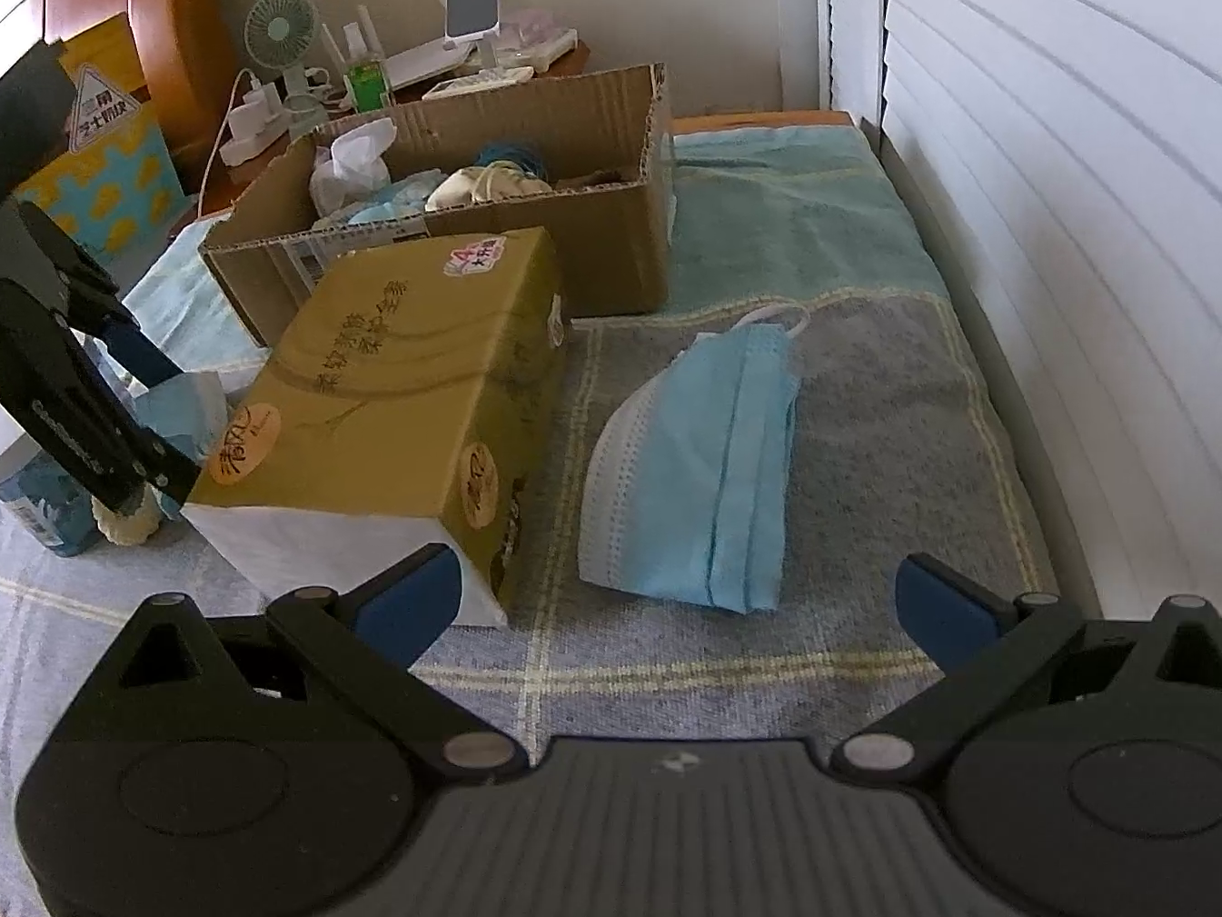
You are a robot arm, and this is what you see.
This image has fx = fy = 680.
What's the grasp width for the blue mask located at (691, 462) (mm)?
I'd say 55 mm.
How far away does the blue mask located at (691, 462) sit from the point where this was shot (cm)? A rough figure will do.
The depth is 18 cm.
